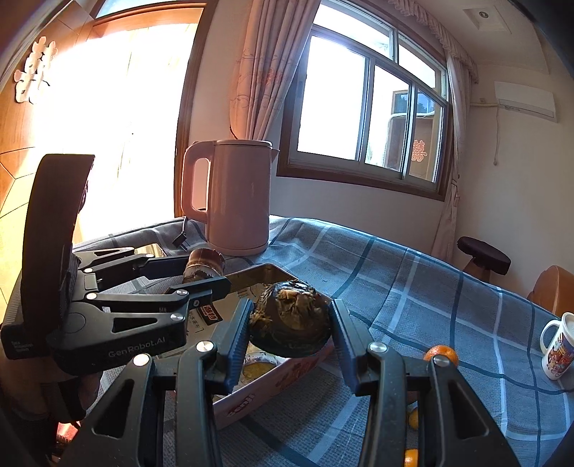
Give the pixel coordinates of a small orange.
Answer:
[442, 351]

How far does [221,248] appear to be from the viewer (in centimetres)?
43.5

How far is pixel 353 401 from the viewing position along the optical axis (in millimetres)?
172

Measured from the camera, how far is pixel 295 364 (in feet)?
0.575

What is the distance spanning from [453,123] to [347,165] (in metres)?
1.457

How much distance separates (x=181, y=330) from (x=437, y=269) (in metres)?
0.428

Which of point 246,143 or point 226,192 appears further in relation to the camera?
point 226,192

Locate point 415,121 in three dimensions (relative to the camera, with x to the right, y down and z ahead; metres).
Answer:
(1.083, -1.082, 1.431)

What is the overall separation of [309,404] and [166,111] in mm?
1264

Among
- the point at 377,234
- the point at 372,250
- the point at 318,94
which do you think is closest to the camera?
the point at 372,250

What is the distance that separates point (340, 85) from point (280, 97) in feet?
1.959

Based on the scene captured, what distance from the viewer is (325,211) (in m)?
1.381

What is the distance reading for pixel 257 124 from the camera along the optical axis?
36.40 inches

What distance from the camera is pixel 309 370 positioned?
0.677 ft

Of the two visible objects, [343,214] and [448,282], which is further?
[343,214]

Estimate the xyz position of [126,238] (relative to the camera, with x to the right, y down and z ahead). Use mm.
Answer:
(-351, -20, 378)

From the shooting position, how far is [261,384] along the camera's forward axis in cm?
14.9

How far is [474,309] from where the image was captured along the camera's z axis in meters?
0.285
